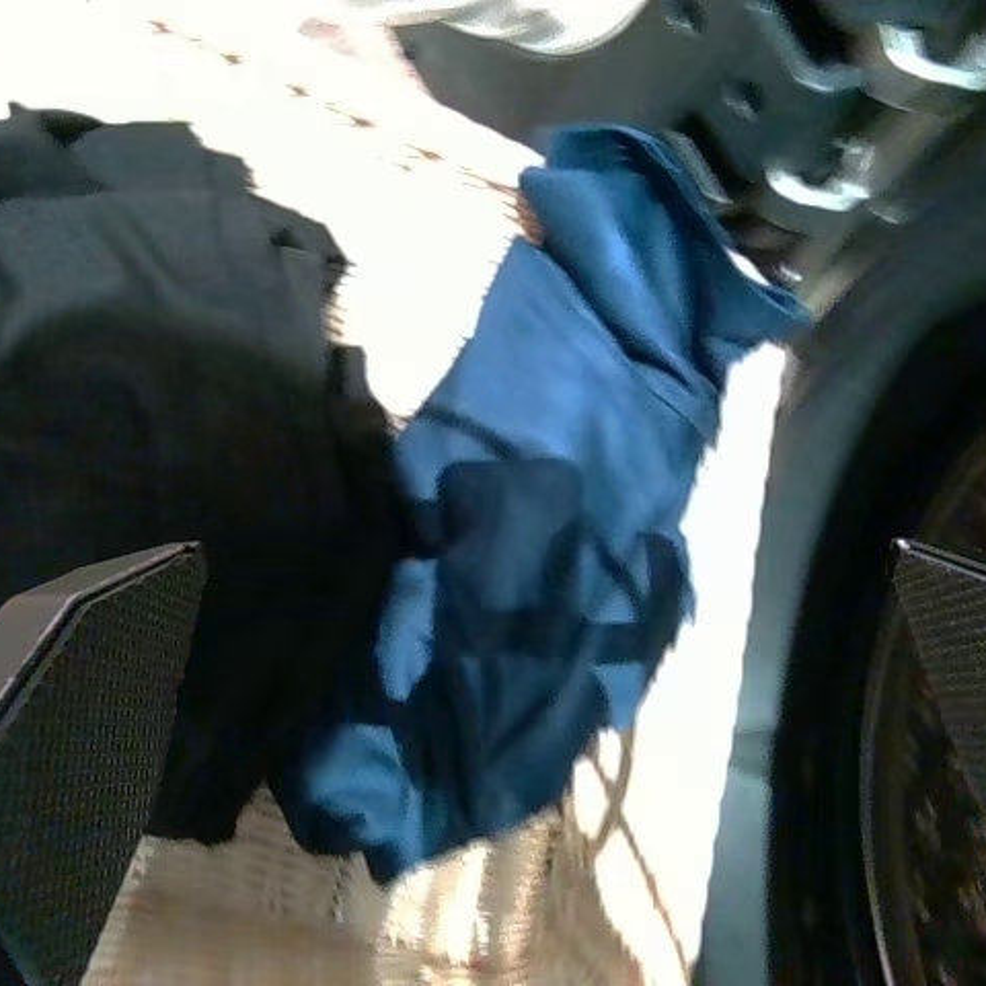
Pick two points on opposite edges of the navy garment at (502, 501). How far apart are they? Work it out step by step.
Physical span: about 11.0 cm
Edges: (392, 460), (688, 572)
Apparent span = sqrt((688 - 392)^2 + (572 - 460)^2) = 316 px
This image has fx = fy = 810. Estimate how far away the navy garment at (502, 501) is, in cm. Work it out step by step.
Distance from the camera = focal length * physical span / apparent span = 810 * 11.0 / 316 = 28.2 cm
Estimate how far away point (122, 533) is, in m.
0.25
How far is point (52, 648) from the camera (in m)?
0.08
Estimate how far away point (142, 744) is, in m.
0.09
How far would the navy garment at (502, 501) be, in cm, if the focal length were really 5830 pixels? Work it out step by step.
Distance from the camera = focal length * physical span / apparent span = 5830 * 11.0 / 316 = 202.9 cm
